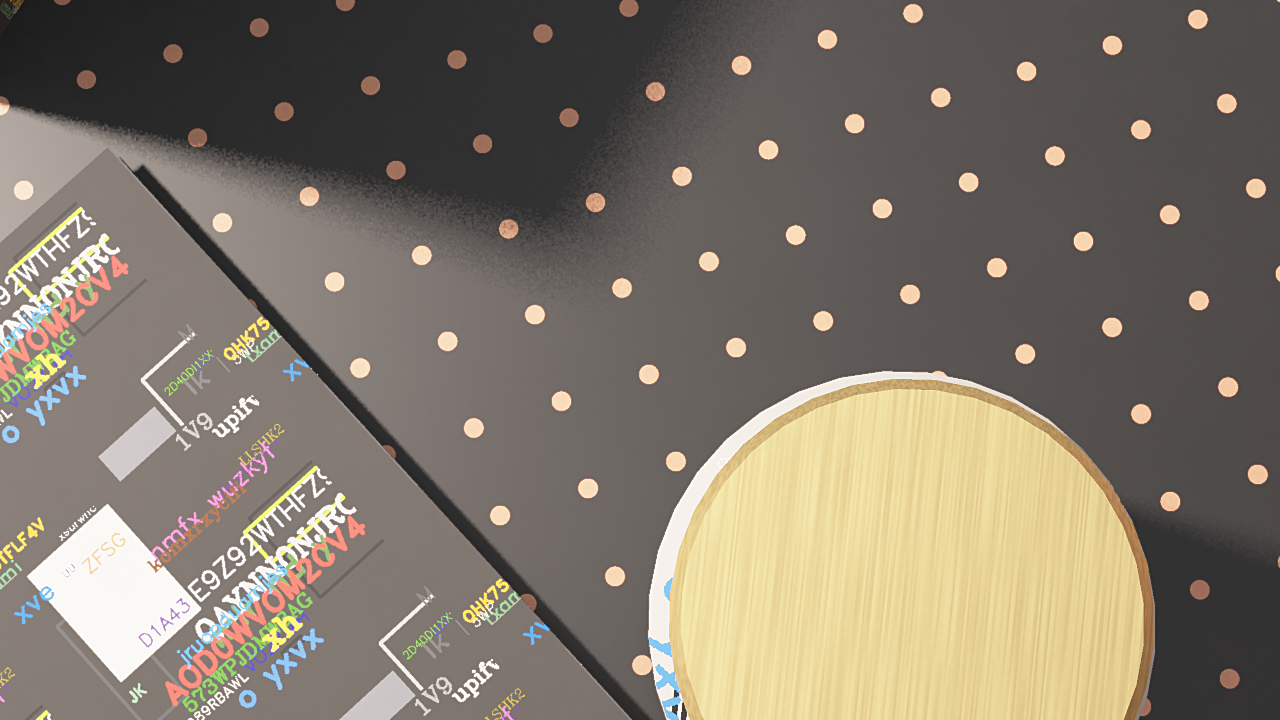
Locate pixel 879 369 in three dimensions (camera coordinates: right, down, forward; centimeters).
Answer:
(5.1, 0.2, 58.3)

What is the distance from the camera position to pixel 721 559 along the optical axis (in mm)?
456

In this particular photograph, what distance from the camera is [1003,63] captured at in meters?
0.592

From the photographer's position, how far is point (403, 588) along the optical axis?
0.567 meters

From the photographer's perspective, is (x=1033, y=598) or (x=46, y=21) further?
(x=46, y=21)

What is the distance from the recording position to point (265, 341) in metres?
0.574

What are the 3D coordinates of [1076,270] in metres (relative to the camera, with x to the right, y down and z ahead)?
(0.094, -0.019, 0.586)

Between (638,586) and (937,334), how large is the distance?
8.4cm

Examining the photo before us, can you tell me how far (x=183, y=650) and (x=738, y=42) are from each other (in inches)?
6.93

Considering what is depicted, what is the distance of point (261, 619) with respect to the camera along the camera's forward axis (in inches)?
22.30

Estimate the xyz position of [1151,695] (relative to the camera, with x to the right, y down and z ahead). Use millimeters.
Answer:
(108, 71, 574)

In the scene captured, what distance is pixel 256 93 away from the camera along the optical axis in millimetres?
592

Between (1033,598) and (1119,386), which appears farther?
(1119,386)

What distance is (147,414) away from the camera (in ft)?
1.877

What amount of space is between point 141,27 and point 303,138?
0.043 meters

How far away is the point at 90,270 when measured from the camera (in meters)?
0.576

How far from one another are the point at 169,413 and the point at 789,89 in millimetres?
150

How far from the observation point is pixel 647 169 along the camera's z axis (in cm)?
58.9

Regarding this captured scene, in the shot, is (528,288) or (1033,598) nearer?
(1033,598)

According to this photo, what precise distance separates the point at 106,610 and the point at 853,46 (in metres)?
0.200

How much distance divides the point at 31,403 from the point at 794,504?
7.60 inches
